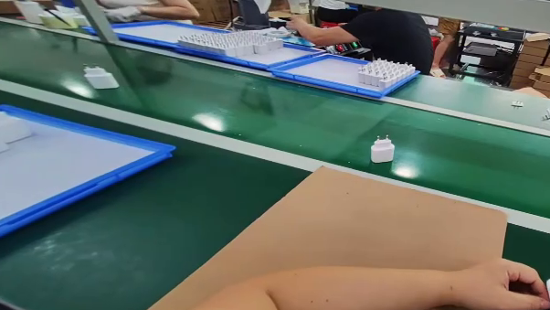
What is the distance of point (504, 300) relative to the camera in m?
0.261

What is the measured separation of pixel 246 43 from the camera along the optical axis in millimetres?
1329

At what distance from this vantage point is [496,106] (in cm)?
77.0

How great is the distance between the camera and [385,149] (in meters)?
0.592

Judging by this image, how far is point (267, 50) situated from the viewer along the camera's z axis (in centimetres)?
136.8

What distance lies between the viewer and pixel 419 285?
1.024ft

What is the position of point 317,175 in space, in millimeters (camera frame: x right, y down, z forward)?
(73, 55, 592)

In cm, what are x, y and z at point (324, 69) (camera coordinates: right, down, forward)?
(15.5, -41.9, 110.9)

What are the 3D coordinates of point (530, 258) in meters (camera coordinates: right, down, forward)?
(0.370, 0.232, 0.346)

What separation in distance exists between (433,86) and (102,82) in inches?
38.96

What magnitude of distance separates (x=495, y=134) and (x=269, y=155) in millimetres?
570

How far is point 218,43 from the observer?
1.338 meters

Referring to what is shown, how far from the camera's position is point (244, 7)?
1626 millimetres

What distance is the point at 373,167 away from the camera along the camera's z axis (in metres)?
0.623
